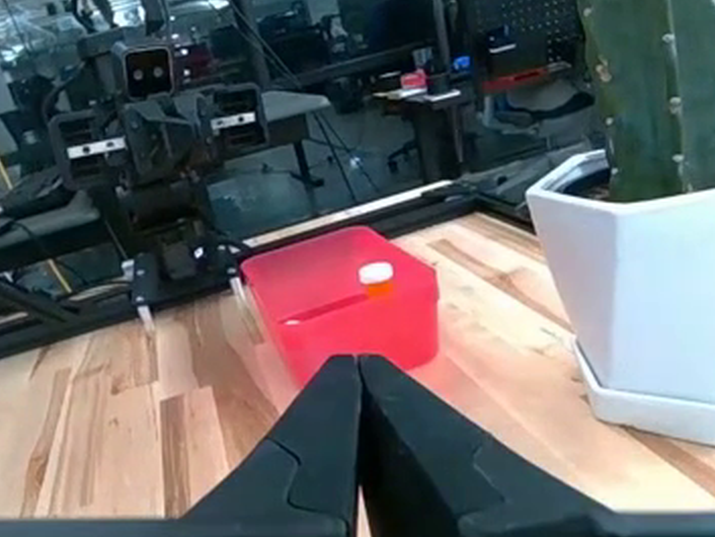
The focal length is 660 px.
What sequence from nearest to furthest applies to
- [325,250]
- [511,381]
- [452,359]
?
[511,381]
[452,359]
[325,250]

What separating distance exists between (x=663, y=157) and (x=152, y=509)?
1.150ft

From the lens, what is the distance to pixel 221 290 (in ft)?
2.433

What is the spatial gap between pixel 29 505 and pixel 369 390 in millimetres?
425

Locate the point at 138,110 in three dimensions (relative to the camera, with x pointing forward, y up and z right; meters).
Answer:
(0.542, 0.133, -0.185)

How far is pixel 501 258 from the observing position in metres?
0.663

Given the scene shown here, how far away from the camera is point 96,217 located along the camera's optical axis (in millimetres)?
1067

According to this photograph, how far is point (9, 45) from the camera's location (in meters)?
3.302

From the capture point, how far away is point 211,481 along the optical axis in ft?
1.354

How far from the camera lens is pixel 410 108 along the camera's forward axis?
2703 mm

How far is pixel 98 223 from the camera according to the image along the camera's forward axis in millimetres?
1069

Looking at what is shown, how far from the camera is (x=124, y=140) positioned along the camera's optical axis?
0.542 m

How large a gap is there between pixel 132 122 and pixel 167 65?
0.072 meters

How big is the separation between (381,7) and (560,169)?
133.84 inches

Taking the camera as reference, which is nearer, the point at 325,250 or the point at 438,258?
the point at 325,250

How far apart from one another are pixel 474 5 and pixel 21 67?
2.424 m

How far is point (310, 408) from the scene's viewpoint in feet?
0.273

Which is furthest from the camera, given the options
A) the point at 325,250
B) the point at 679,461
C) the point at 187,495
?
the point at 325,250

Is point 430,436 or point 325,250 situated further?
point 325,250

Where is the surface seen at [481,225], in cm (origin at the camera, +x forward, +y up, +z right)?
(76.8, 4.9, 14.0)

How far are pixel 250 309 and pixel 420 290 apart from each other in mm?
249

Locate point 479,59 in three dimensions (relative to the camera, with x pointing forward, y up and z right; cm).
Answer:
(240.8, 74.9, 43.1)

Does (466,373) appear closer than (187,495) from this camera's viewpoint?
No
